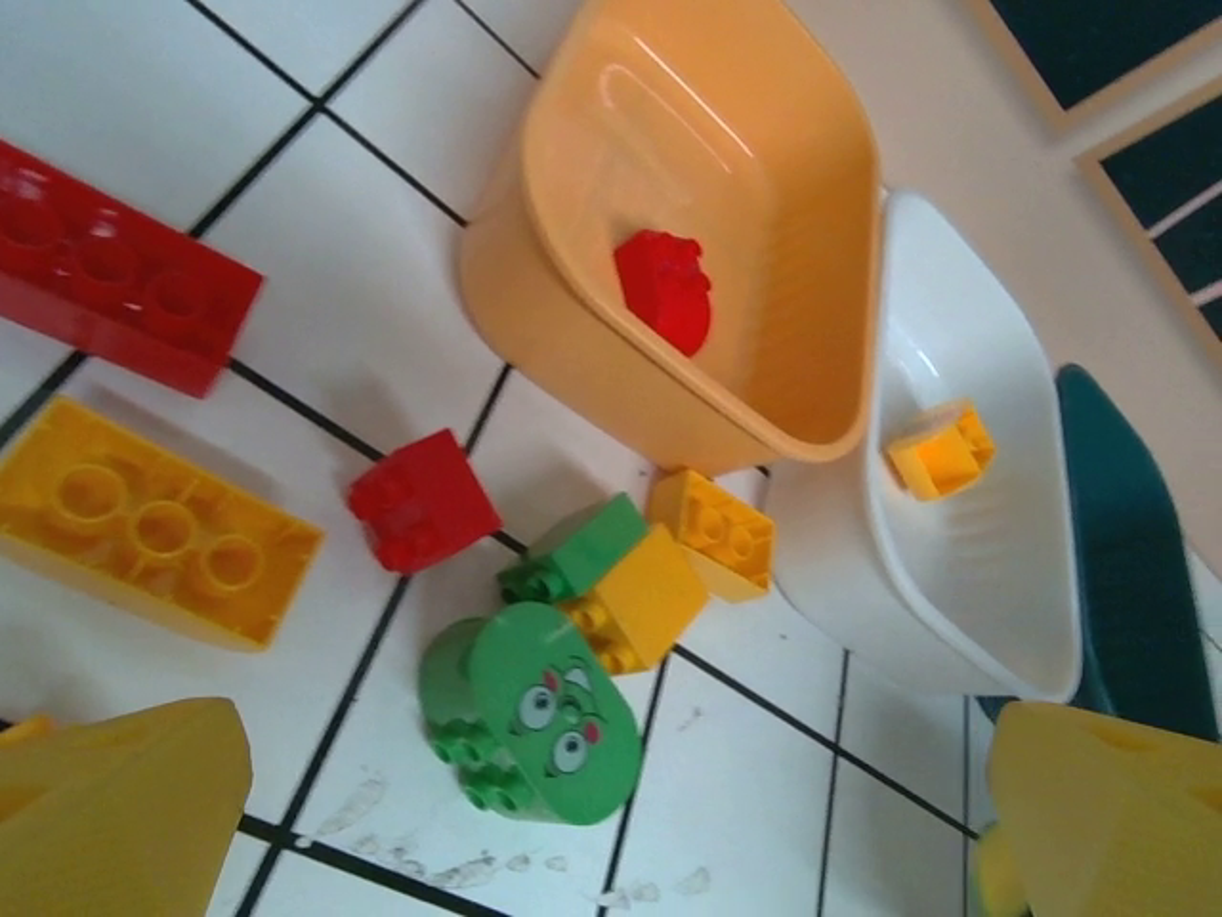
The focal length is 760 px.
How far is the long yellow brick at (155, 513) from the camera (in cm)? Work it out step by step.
Actual span: about 3.4 cm
Edges: (110, 599), (184, 459)
Span in pixels = sqrt((184 - 110)^2 + (599 - 459)^2) = 158 px
Depth = focal length * actual span / span in pixels = 760 * 3.4 / 158 = 16.4 cm
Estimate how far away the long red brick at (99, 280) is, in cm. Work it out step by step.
Actual span: about 3.6 cm
Edges: (71, 344), (133, 209)
Span in pixels = sqrt((133 - 71)^2 + (344 - 209)^2) = 149 px
Depth = focal length * actual span / span in pixels = 760 * 3.6 / 149 = 18.4 cm
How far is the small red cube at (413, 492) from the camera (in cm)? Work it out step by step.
Actual span: about 3.1 cm
Edges: (393, 453), (448, 558)
Span in pixels = sqrt((448 - 393)^2 + (558 - 453)^2) = 119 px
Depth = focal length * actual span / span in pixels = 760 * 3.1 / 119 = 19.8 cm
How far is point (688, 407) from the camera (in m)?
0.250
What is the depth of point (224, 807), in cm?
9.0
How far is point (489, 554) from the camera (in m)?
0.240
